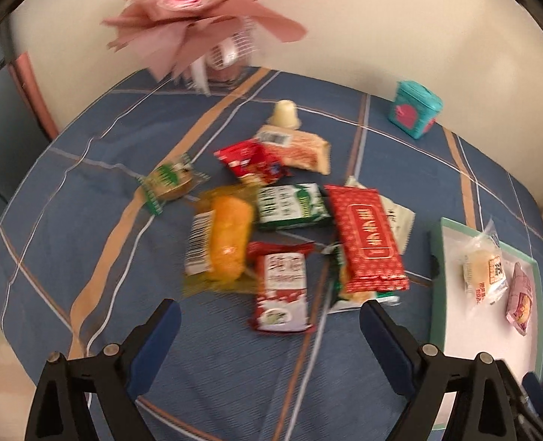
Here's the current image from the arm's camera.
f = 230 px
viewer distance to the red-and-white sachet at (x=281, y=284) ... 18.0 cm
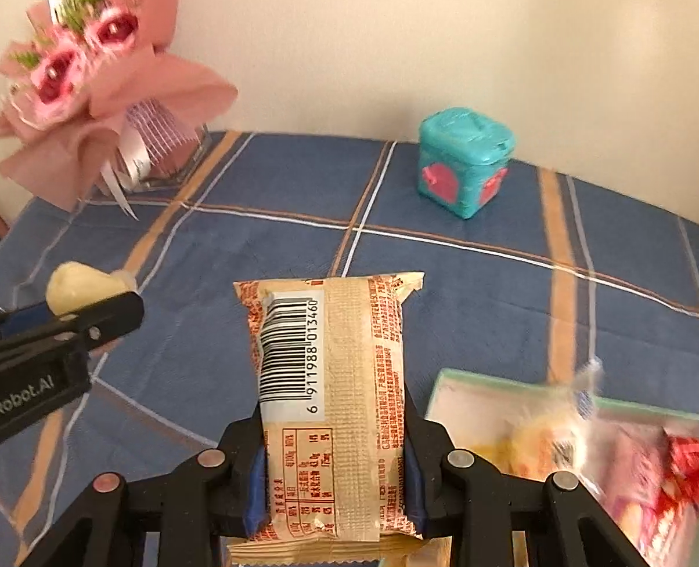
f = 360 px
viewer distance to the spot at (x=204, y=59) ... 38.6 cm
